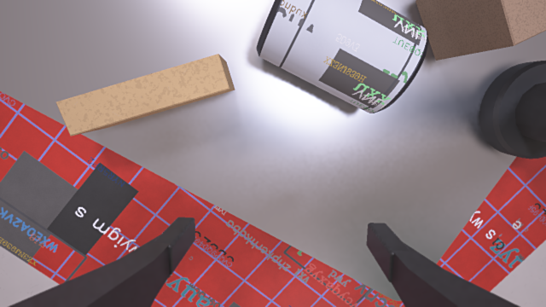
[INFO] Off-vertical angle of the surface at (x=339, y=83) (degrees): 35°
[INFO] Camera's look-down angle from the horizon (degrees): 78°
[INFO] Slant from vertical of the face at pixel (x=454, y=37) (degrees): 0°
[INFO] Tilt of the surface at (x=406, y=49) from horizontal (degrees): 12°
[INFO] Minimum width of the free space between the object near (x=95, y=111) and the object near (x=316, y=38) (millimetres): 28 millimeters
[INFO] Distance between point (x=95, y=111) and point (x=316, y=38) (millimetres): 165 millimeters
